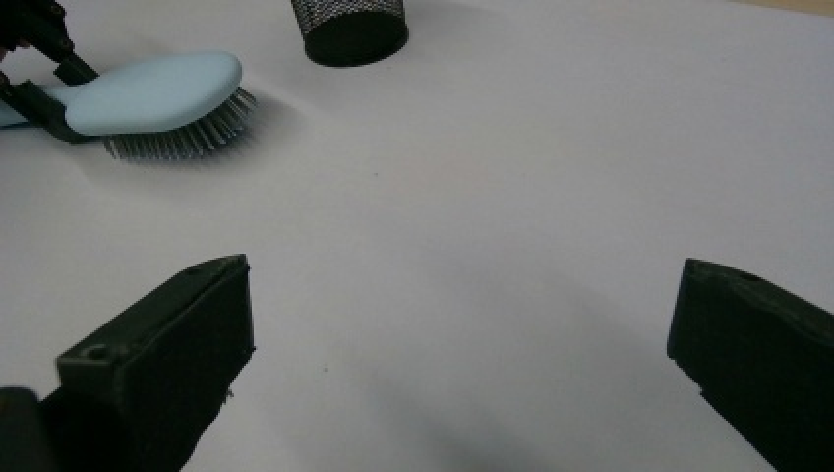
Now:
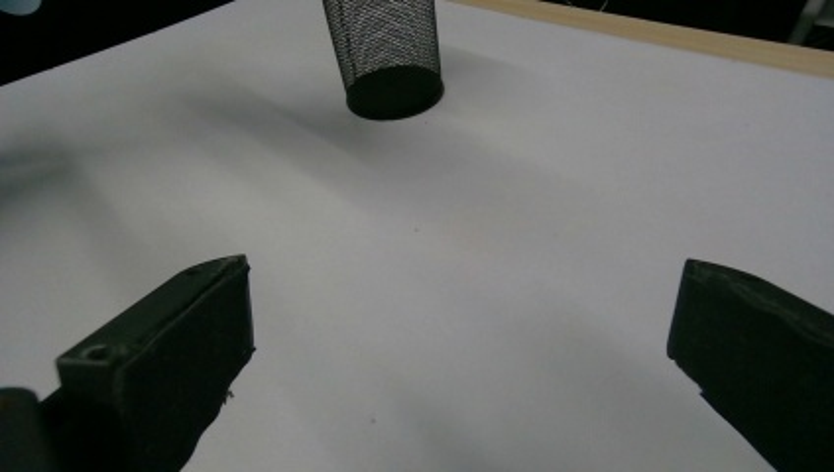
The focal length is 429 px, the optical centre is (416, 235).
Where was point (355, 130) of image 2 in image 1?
[313, 78]
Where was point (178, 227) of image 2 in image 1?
[120, 183]
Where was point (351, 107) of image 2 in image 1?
[308, 54]
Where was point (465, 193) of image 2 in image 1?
[430, 138]
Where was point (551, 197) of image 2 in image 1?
[521, 138]
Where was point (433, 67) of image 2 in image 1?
[396, 13]
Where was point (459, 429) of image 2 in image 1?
[424, 375]
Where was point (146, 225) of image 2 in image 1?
[85, 183]
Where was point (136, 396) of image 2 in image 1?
on the gripper
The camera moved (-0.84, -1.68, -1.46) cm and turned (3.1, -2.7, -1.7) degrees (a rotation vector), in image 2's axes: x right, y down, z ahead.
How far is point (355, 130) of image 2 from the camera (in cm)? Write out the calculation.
Same point in image 1: (313, 78)
Lens distortion: small
Corrected for the turn = (313, 78) rotated by (-3.1, 2.7, 1.7) degrees = (340, 103)
Parallax in y = 103 - 130 = -27 px
Pixels from centre = 103 - 235 = -132 px
Depth = (focal length × move down - pixels from centre × move ahead) / parallax = (429 × (-1.68) - (-132) × (-1.46)) / (-27) = (-720.72 - 192.72) / (-27) = -913.44 / (-27) = 33.8 cm
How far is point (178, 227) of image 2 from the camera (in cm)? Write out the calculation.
Same point in image 1: (120, 183)
Lens distortion: small
Corrected for the turn = (120, 183) rotated by (-3.1, 2.7, 1.7) degrees = (152, 200)
Parallax in y = 200 - 227 = -27 px
Pixels from centre = 200 - 235 = -35 px
Depth = (focal length × move down - pixels from centre × move ahead) / parallax = (429 × (-1.68) - (-35) × (-1.46)) / (-27) = (-720.72 - 51.1) / (-27) = -771.82 / (-27) = 28.6 cm
